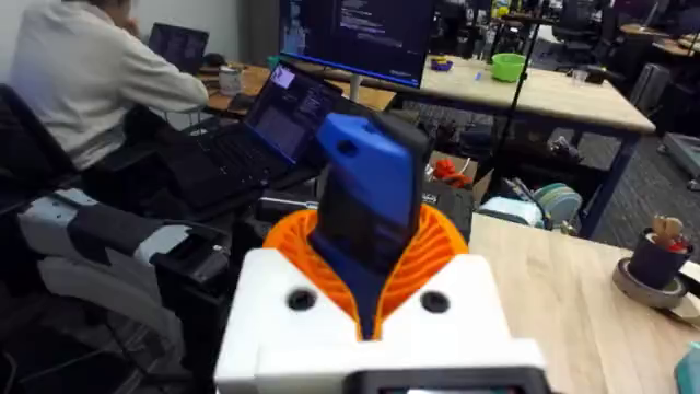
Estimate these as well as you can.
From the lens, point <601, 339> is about 609 millimetres away.
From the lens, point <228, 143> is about 1012 millimetres away.
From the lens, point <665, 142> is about 3499 millimetres away.
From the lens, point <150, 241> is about 388 millimetres away.
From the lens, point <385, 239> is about 159 millimetres away.
